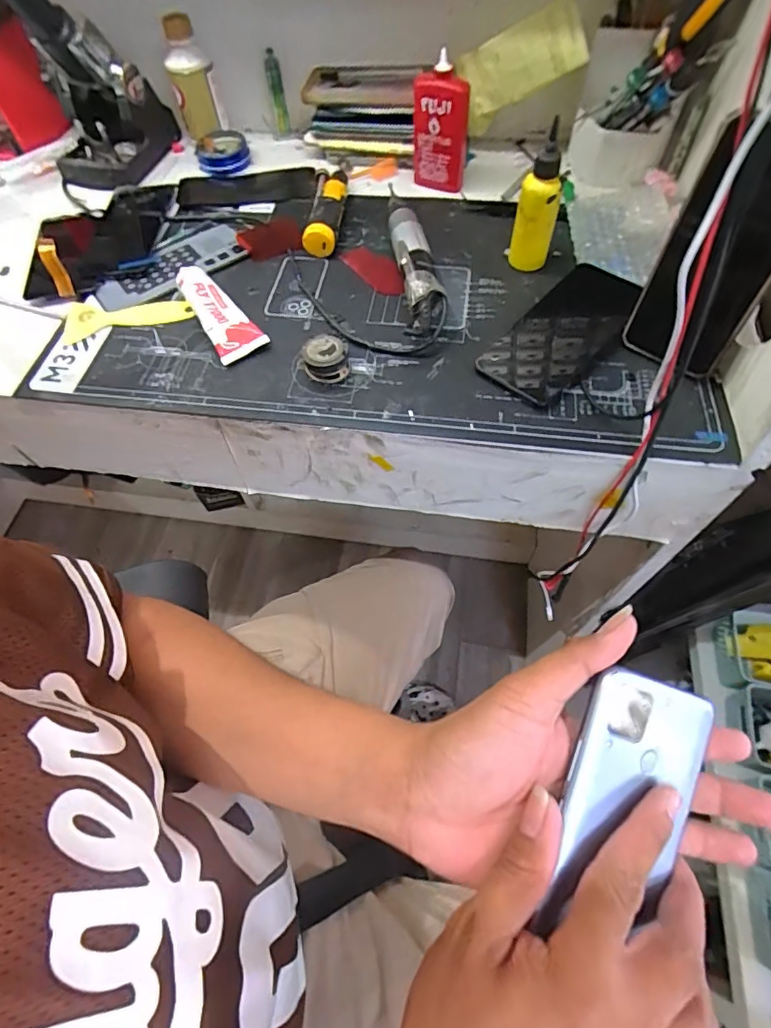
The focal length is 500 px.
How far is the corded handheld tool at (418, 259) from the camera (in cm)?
47.6
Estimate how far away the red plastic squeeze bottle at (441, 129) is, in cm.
54.1
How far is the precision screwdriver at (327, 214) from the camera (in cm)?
53.3
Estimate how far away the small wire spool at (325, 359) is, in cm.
42.6
